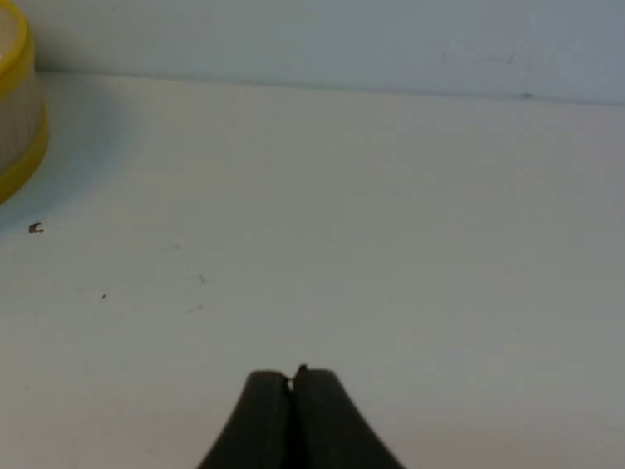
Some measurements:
**Question:** Is the spot at pixel (110, 165) further back in the scene than the spot at pixel (612, 48)? Answer yes or no.
**Answer:** No.

**Question:** Compute the depth of the spot at pixel (104, 17) in camera coordinates.
**Answer:** Around 55.1 cm.

**Question:** Looking at this photo, what's the depth of the spot at pixel (159, 12)?
**Answer:** Around 54.6 cm.

**Question:** Along the viewing direction, how far away is the spot at pixel (159, 154)?
**Answer:** Around 47.8 cm.

**Question:** Quick one: depth of the spot at pixel (500, 81)?
**Answer:** Around 56.5 cm.

